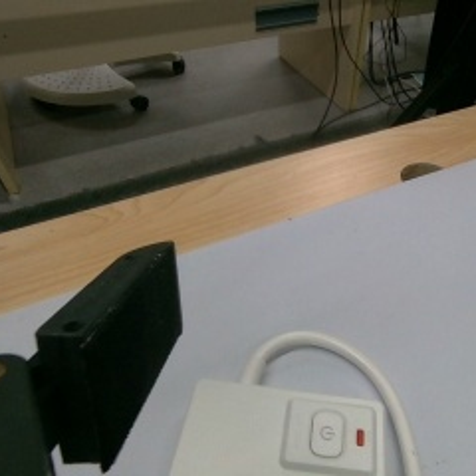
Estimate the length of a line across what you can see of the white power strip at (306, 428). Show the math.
Physical span ≈ 8.3 cm
Edge pixels: (183, 428), (381, 428)
Span in pixels = 381 − 183 = 198 px
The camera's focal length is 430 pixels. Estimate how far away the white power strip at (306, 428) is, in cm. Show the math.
Distance = focal length × physical span / span in pixels = 430 × 8.3 / 198 = 18.0 cm
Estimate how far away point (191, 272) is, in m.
0.271
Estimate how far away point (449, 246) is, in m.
0.295
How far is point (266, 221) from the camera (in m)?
0.338
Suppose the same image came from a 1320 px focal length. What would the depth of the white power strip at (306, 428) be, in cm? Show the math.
Distance = focal length × physical span / span in pixels = 1320 × 8.3 / 198 = 55.3 cm
